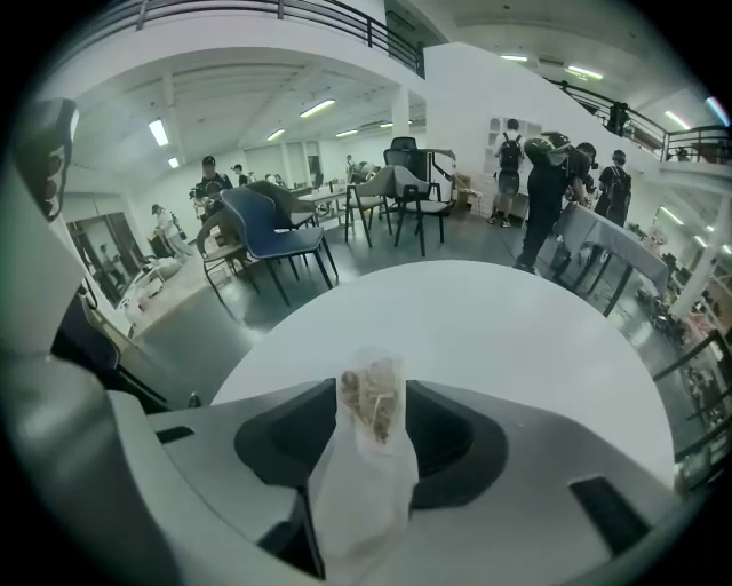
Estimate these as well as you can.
The picture puts point <308, 153> at a depth of 175.7 in.
The camera is separated from point <223, 377> by 32.7 in.
In this image, the depth of point <405, 169> is roughly 63.7 in.
The distance between the lens and point <239, 253> is 47.0 in.
The estimated depth of point <458, 144> from the camera is 110.9 in.
